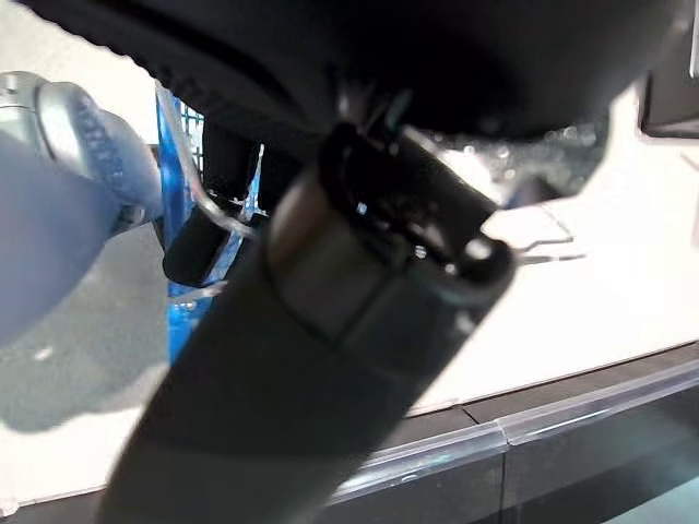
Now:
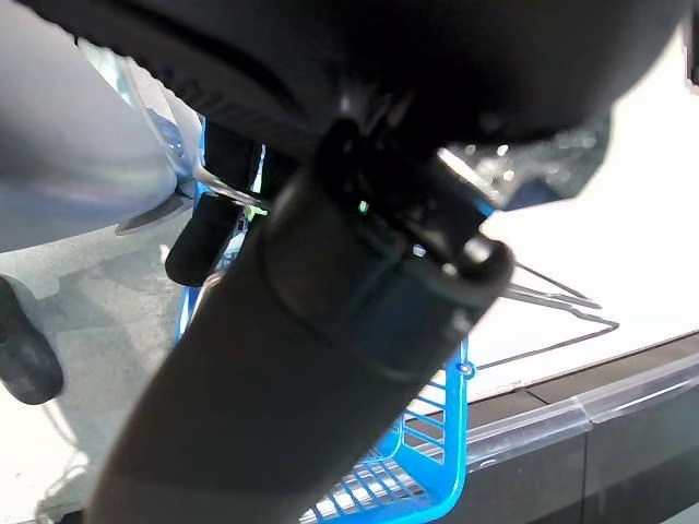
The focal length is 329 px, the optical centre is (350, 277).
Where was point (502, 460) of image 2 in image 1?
[422, 475]
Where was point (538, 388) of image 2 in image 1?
[473, 406]
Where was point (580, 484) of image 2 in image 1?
[498, 497]
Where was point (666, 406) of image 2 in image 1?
[585, 431]
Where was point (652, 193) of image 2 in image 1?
[593, 231]
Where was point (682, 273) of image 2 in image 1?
[619, 305]
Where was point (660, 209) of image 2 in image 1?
[600, 245]
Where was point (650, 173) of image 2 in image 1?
[592, 211]
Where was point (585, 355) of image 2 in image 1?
[520, 377]
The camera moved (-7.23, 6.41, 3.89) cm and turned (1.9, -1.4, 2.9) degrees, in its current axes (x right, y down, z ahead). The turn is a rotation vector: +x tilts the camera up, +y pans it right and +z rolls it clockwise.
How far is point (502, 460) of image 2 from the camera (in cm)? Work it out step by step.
In image 1: (422, 475)
Lens distortion: small
Without the rotation = (422, 475) rotated by (-1.9, 1.4, -2.9) degrees = (443, 487)
Shift in x = 443 - 502 = -59 px
Pixels from centre = 443 - 350 = 93 px
Depth = (focal length × move right - pixels from centre × move ahead) / shift = (329 × (-7.23) - 93 × 3.89) / (-59) = (-2378.67 - 361.77) / (-59) = -2740.44 / (-59) = 46.4 cm
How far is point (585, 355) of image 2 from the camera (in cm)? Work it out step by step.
In image 1: (520, 377)
Lens distortion: small
Without the rotation = (520, 377) rotated by (-1.9, 1.4, -2.9) degrees = (537, 381)
Shift in x = 537 - 585 = -48 px
Pixels from centre = 537 - 350 = 187 px
Depth = (focal length × move right - pixels from centre × move ahead) / shift = (329 × (-7.23) - 187 × 3.89) / (-48) = (-2378.67 - 727.43) / (-48) = -3106.1 / (-48) = 64.7 cm
